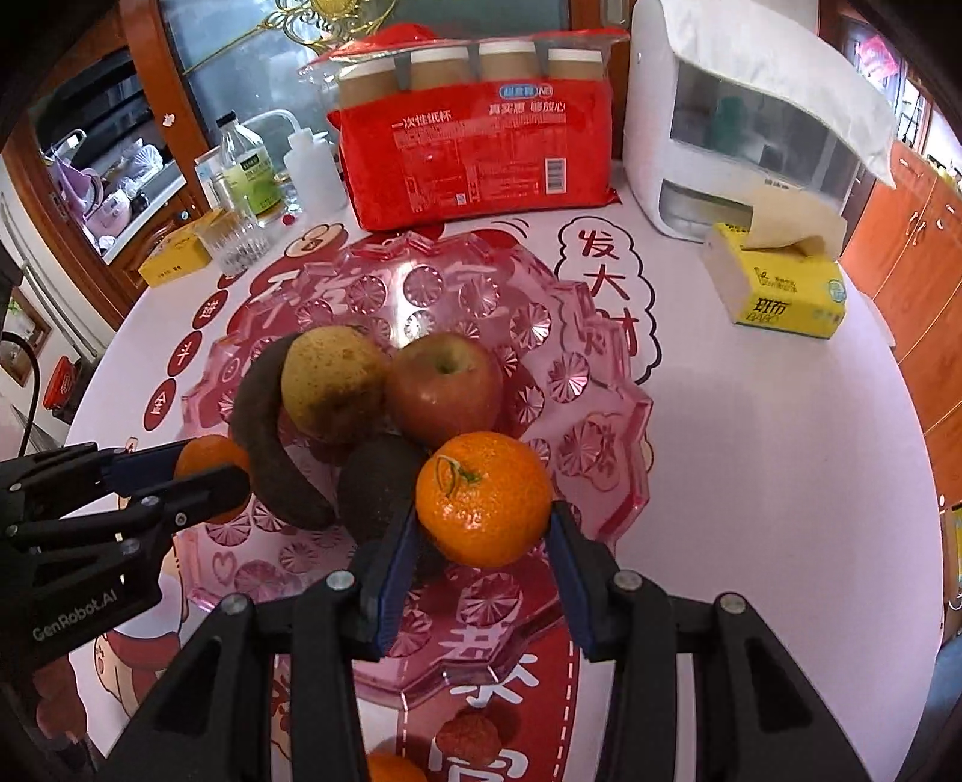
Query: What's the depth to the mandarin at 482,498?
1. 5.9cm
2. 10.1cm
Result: 2
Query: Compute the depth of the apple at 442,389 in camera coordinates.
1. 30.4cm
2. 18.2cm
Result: 2
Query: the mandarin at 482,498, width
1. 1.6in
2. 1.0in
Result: 1
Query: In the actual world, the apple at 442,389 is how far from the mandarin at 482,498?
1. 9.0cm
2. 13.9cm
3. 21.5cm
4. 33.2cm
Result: 1
